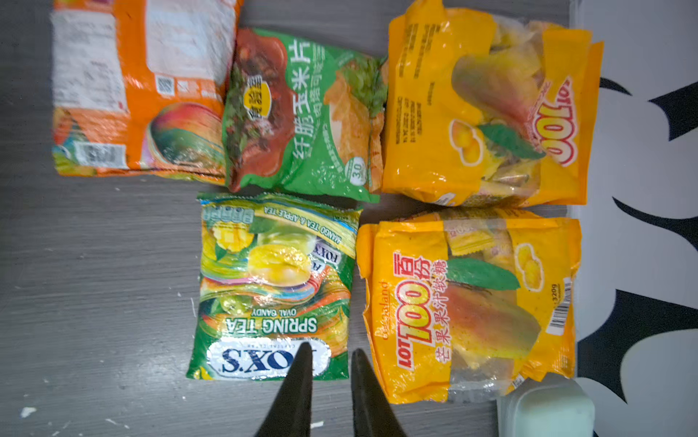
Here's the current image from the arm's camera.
1. Verify: the point at column 101, row 103 has smaller depth from the camera than the point at column 547, row 401.
Options: No | Yes
Yes
2. the depth at the point at column 108, row 161?
Options: 0.11 meters | 0.19 meters
0.19 meters
3. I want to know how far the point at column 218, row 367 is from the camera.
Options: 0.28 meters | 0.39 meters | 0.20 meters
0.20 meters
4. In this picture, how far from the camera is the point at column 542, row 356?
Options: 0.11 meters | 0.20 meters
0.20 meters
